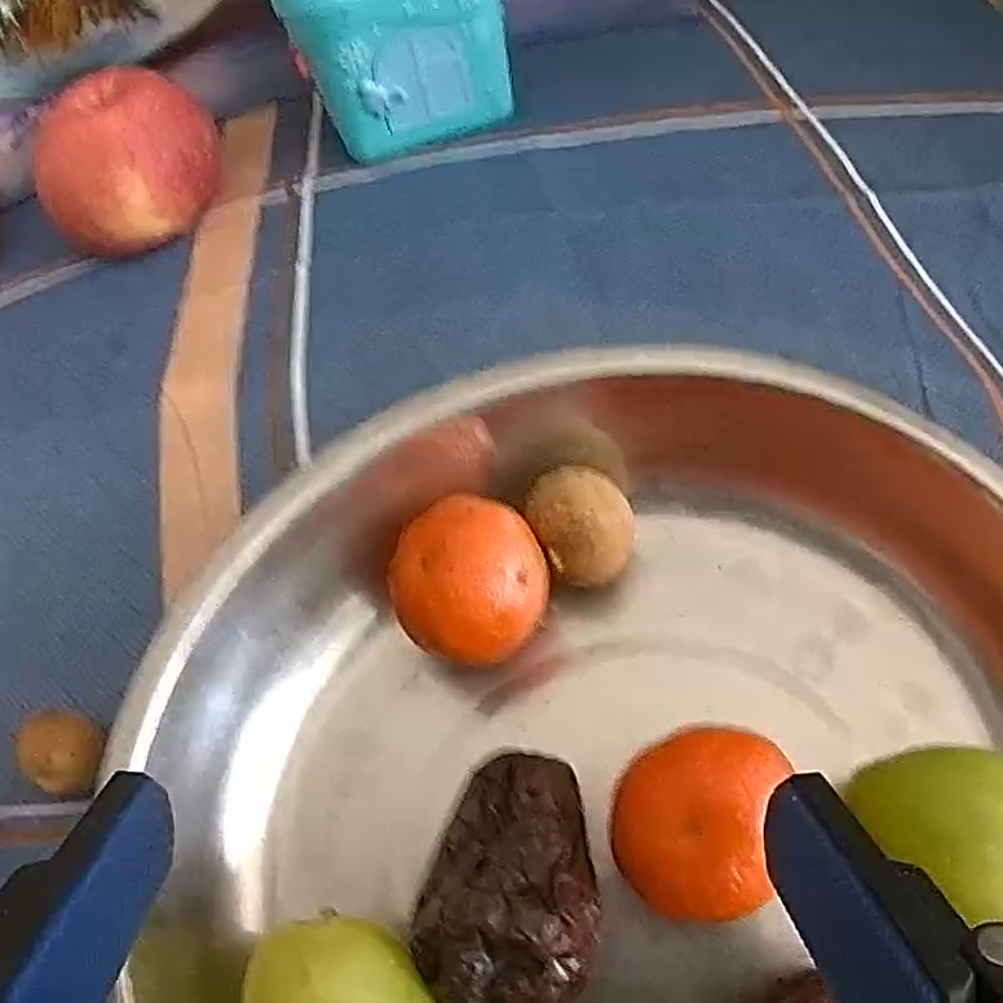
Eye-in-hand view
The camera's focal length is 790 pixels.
Ranked by vertical place in the image, with rank 1 nearest the top edge, which of the small brown round fruit at pixel x=578, y=512 or the tangerine at pixel x=693, y=798 has the higher-numbered rank? Return JSON.
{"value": "the tangerine"}
Suppose the right arm holds the teal box at pixel x=398, y=34 and the left arm holds the small brown round fruit at pixel x=578, y=512, each across its width. Which arm has its fingers closer together, left arm or right arm? Return JSON.
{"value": "left arm"}
